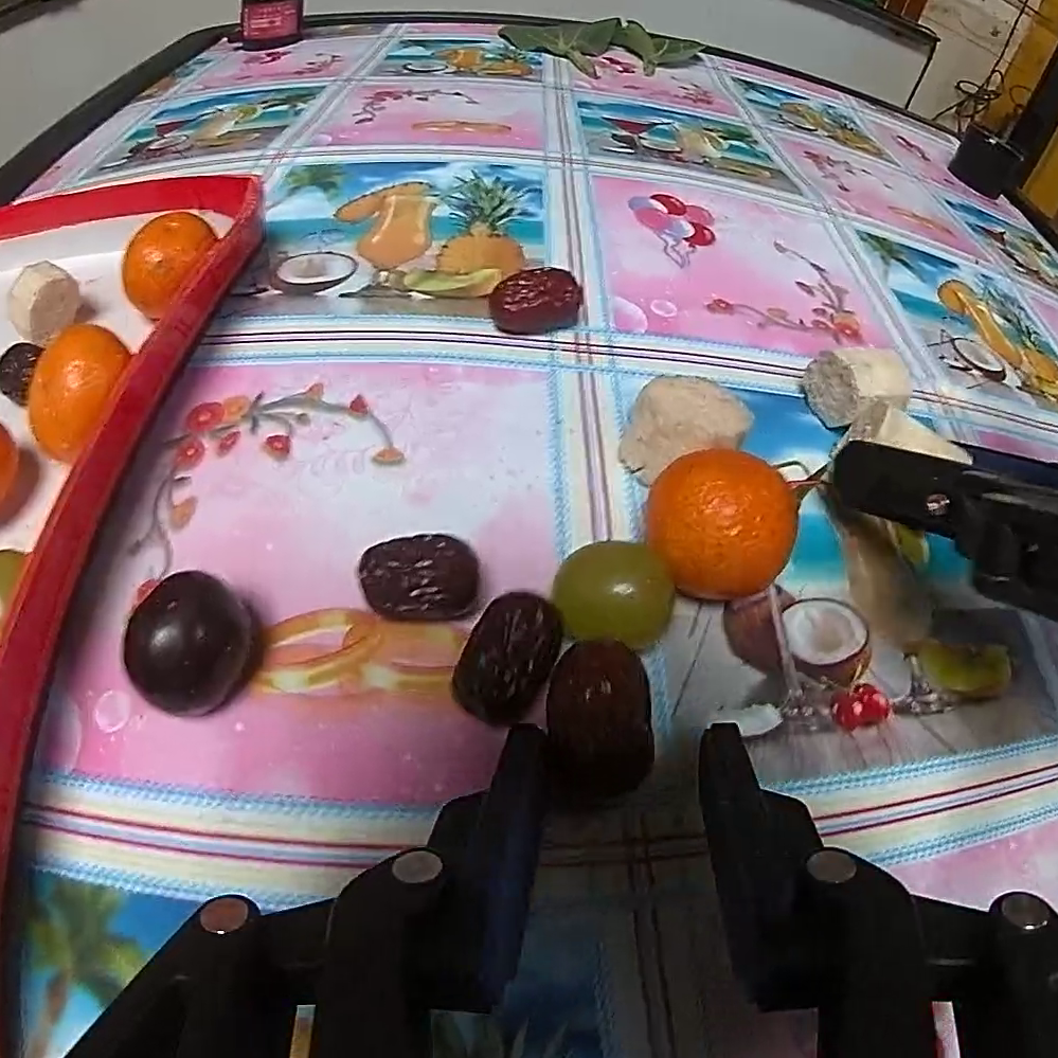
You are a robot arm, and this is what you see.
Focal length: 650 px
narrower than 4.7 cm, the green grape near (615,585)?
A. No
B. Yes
B

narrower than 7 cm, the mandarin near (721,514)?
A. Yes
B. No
A

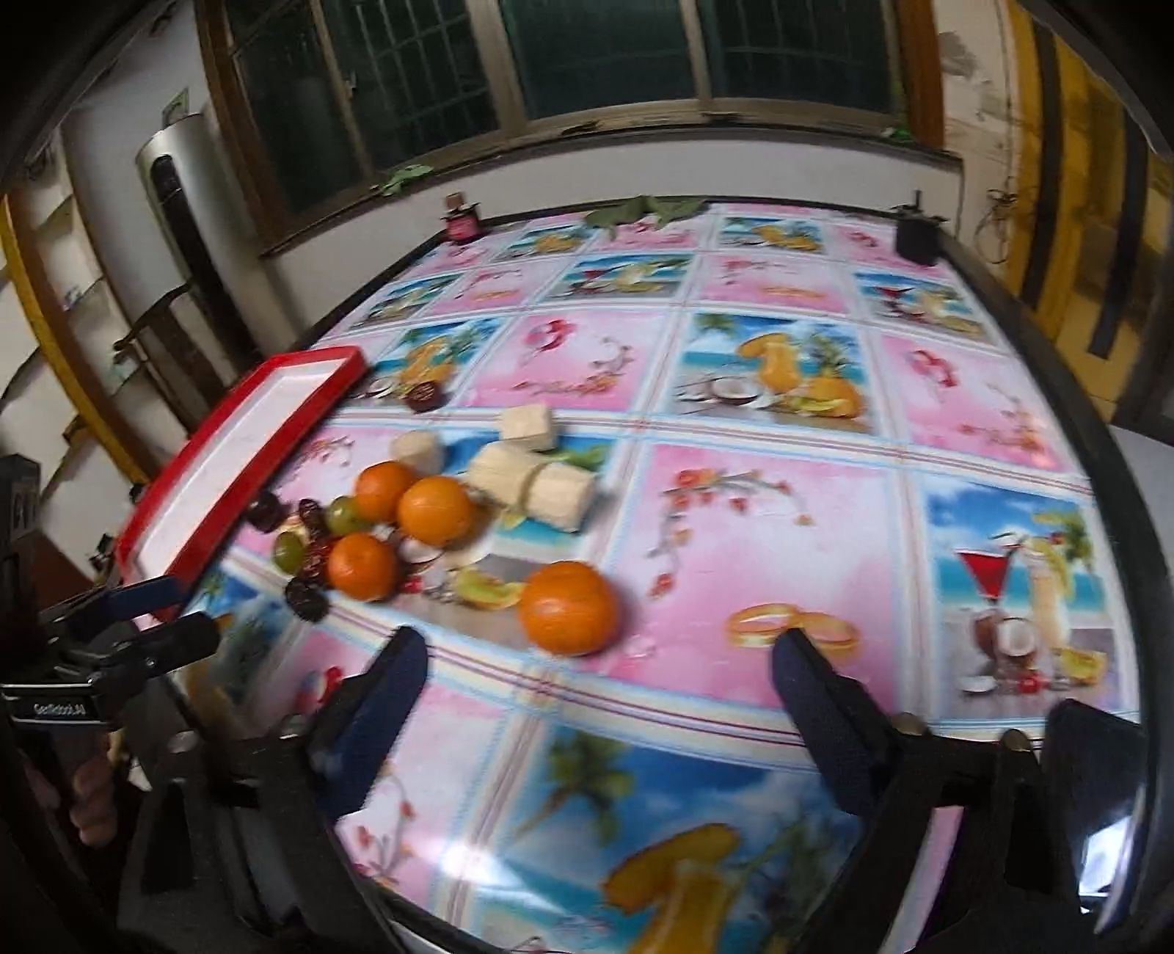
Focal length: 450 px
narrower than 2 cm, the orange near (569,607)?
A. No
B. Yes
A

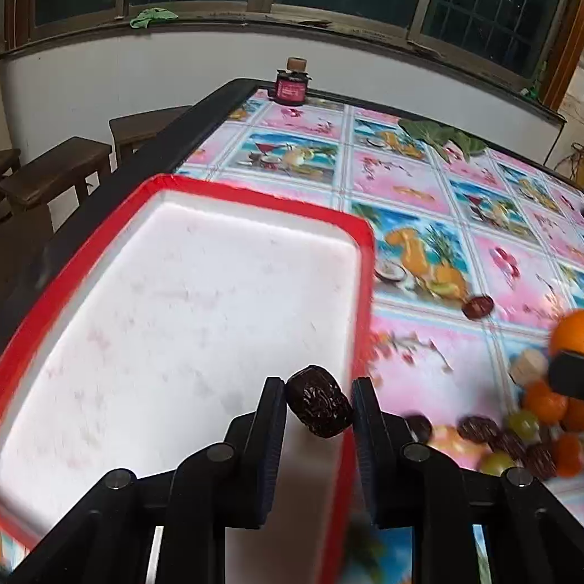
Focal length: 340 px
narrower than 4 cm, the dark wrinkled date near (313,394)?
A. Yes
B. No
A

